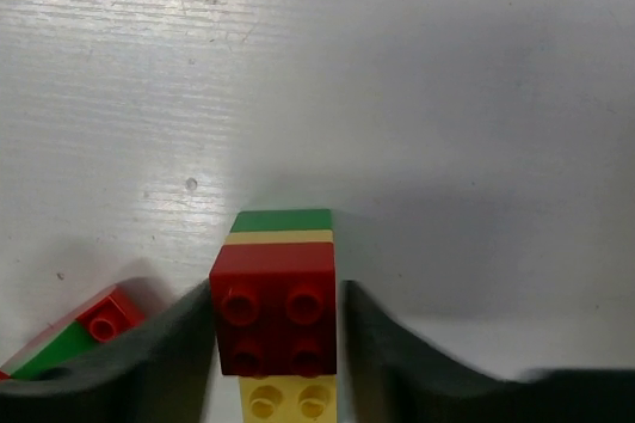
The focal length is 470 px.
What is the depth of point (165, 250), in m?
0.165
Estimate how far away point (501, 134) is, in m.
0.145
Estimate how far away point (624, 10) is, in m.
0.131
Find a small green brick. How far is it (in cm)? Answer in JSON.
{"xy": [281, 220], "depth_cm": 14.9}
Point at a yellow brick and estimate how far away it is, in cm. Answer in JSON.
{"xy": [289, 411], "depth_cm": 14.8}
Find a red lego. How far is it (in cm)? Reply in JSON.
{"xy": [272, 289], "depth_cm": 12.1}
